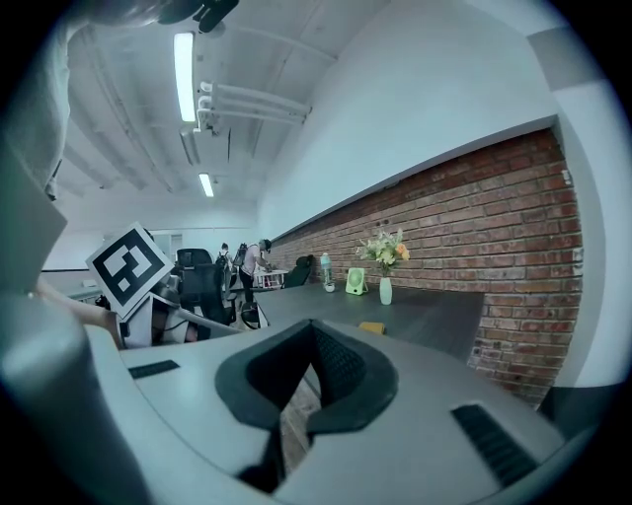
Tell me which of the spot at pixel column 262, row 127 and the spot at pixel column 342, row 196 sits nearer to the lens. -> spot at pixel column 342, row 196
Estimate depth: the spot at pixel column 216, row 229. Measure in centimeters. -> 429.5
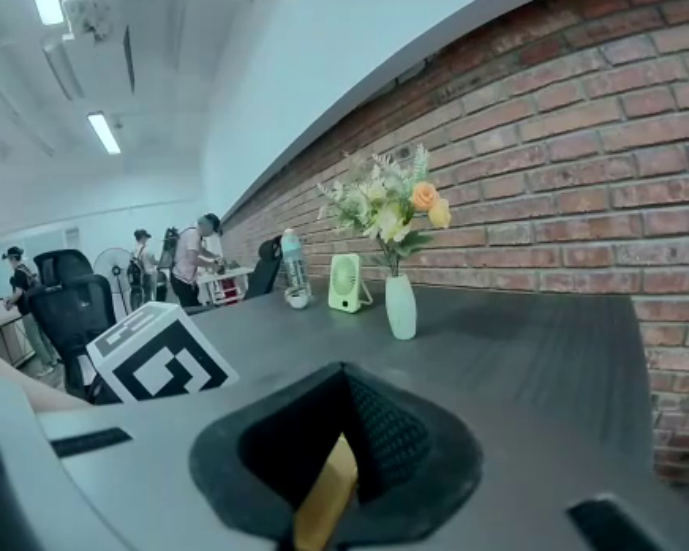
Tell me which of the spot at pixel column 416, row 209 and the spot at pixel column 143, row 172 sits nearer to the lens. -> spot at pixel column 416, row 209
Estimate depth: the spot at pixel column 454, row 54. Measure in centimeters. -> 45.9
